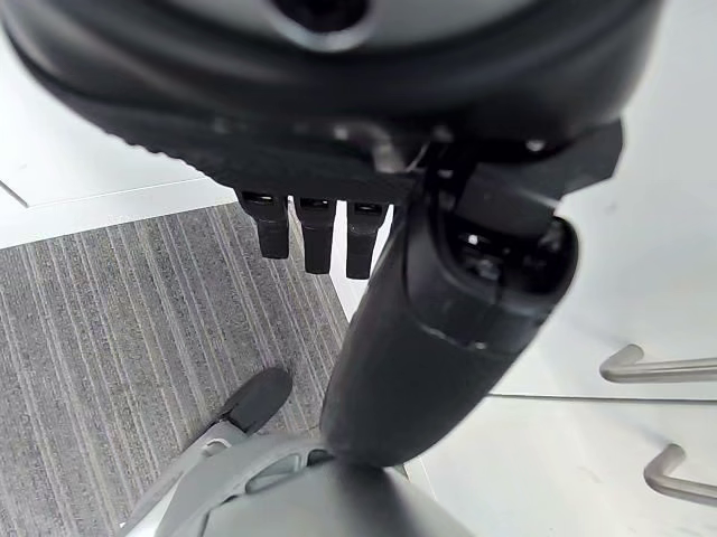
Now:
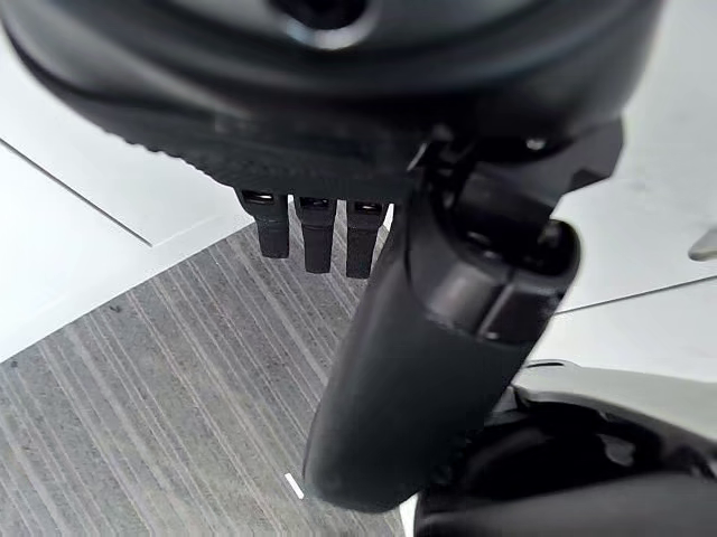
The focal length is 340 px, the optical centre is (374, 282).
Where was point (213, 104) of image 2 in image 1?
on the gripper
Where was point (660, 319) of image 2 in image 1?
[565, 429]
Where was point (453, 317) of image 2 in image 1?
moved
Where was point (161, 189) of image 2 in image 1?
[54, 144]
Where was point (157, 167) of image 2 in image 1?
[51, 116]
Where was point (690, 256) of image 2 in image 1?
[607, 371]
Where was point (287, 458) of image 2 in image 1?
[129, 501]
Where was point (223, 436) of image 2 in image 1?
[54, 459]
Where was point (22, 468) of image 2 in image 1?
out of view
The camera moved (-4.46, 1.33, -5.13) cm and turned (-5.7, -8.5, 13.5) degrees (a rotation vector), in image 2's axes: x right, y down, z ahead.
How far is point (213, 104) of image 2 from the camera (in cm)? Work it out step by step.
Match in image 1: it moves with the camera, so can't triangulate
Estimated depth ≈ 5.0 cm
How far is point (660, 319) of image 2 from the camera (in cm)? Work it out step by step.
Match in image 1: (565, 429)
Lens distortion: small
Corrected for the turn = (565, 429) rotated by (5.7, 8.5, -13.5) degrees = (658, 347)
Disparity in y = 347 − 319 = 28 px
Pixels from centre = 347 − 282 = 65 px
Depth = (focal length × move down − pixels from centre × move ahead) / disparity = (340 × 1.33 − 65 × (-5.13)) / 28 = (452.2 − (-333.45)) / 28 = 785.65 / 28 = 28.1 cm
